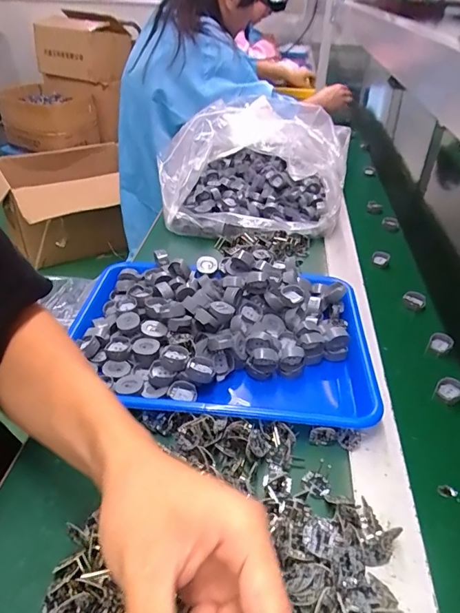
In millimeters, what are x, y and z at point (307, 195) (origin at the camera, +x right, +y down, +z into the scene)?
(133, -189, 747)

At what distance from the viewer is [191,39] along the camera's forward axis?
3.342 feet

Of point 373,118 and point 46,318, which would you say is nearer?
point 46,318

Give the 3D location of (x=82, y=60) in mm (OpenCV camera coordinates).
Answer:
(-729, -1215, 2153)

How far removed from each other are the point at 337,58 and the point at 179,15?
1376 millimetres

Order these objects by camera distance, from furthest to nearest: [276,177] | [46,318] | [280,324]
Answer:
[276,177], [280,324], [46,318]

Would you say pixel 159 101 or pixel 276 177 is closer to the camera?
pixel 276 177

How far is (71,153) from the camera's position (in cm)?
217.4

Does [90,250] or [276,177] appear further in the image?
[90,250]

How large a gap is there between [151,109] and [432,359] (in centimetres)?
92.6

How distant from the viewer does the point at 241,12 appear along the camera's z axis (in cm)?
108.3

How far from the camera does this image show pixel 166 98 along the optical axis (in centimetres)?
106.1

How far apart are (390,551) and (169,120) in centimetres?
105.4

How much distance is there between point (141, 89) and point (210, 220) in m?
0.63

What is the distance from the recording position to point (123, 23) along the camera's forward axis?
2.08 metres

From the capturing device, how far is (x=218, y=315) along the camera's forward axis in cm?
47.8

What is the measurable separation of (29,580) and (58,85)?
8.130 feet

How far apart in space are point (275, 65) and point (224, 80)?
0.62m

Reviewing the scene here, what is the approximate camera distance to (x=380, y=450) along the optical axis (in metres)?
0.40

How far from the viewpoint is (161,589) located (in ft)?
0.61

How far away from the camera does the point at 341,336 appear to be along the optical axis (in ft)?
1.57

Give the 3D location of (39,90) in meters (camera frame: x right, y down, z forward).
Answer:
(-1.032, -1.170, 2.364)

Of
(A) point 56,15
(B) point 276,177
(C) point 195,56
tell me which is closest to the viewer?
(B) point 276,177
